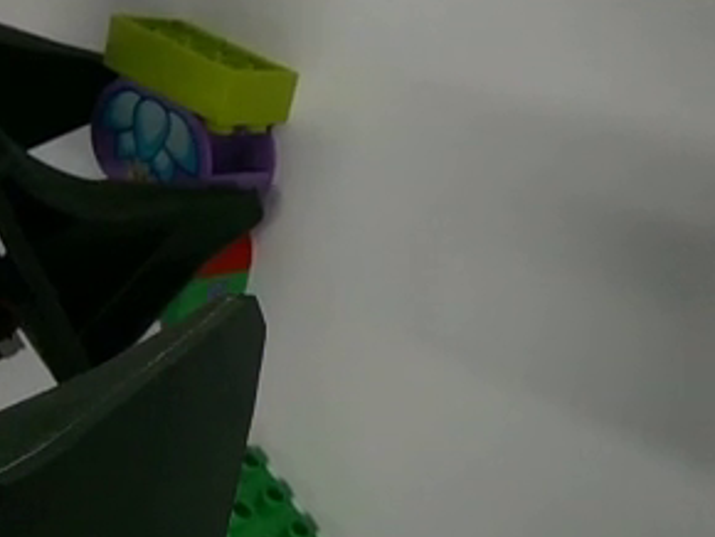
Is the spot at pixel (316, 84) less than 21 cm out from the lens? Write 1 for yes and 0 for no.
0
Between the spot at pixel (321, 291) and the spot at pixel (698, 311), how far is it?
Close to 14.0 cm.
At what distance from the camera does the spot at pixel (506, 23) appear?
That's 28.9 cm.
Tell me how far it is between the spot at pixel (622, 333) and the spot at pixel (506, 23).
10.0 cm or so.
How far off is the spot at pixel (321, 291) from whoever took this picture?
Its depth is about 35.3 cm.
